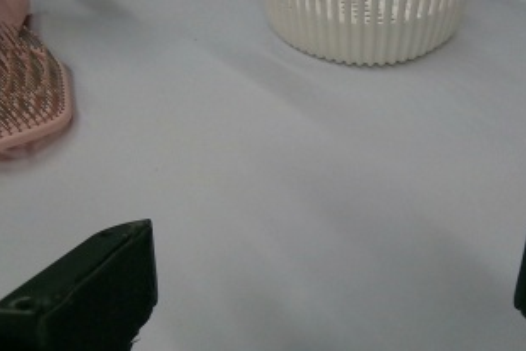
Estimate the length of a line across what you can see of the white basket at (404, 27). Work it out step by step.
Physical size ≈ 12.3 cm
Opposite edges: (275, 32), (453, 32)
Size in the image = 453 - 275 = 178 px
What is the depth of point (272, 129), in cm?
22.1
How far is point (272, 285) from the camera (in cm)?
16.3
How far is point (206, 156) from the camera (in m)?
0.21
